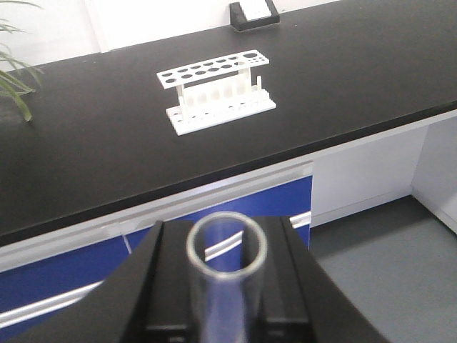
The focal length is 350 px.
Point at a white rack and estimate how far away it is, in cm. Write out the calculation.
Location: (210, 103)
Endpoints: (210, 59), (227, 121)
Apparent size = √((227 - 210)² + (121 - 59)²) = 64 px
True size ≈ 13.2 cm
Depth = focal length × true size / apparent size = 350 × 13.2 / 64 = 72.2 cm
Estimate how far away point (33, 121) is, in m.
0.796
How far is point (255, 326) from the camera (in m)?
0.085
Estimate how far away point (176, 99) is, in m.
0.814
